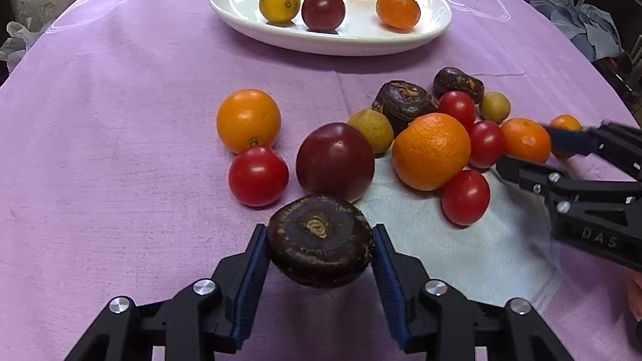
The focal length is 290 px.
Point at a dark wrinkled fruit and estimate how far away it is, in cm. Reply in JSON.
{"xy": [321, 241], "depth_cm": 10.4}
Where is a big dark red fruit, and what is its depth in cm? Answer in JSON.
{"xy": [335, 162], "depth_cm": 13.6}
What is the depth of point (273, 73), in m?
0.21
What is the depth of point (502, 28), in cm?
32.3
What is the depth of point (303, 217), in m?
0.11
